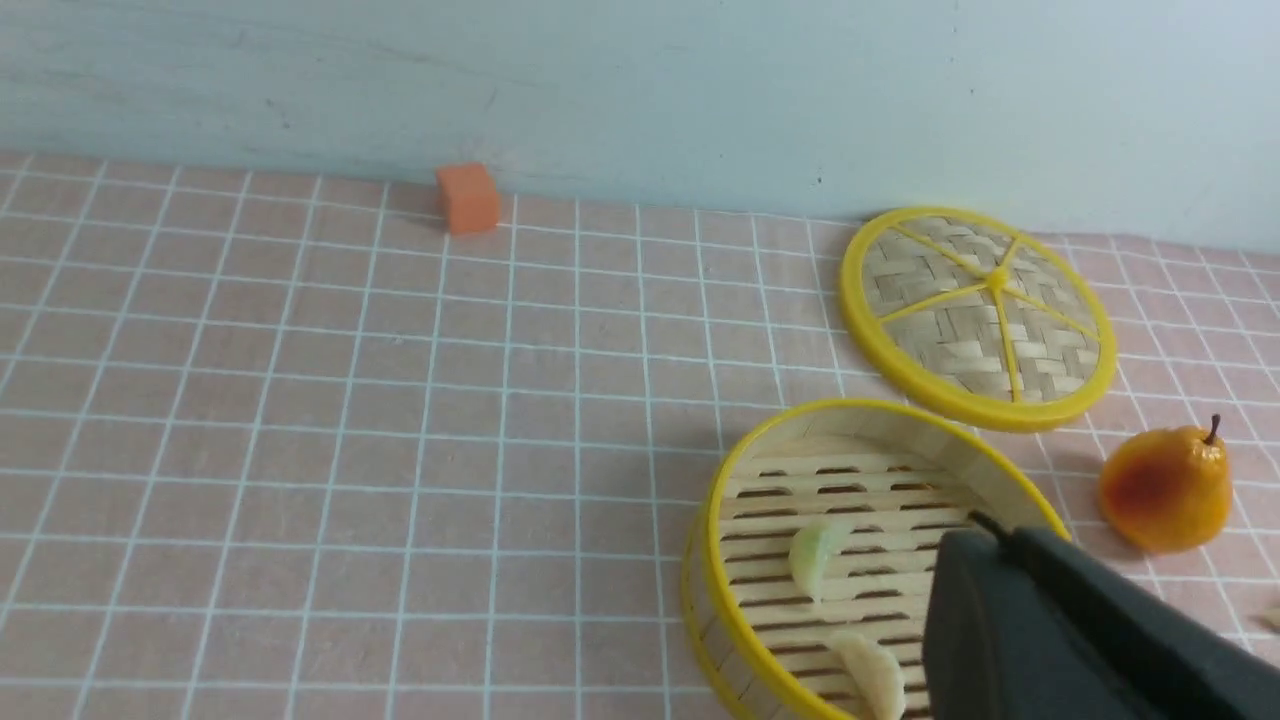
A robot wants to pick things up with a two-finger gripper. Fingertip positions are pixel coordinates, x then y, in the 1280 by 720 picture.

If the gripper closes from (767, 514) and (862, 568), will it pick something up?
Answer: Yes

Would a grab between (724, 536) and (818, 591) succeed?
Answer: No

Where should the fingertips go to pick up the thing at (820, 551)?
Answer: [[778, 526], [846, 565]]

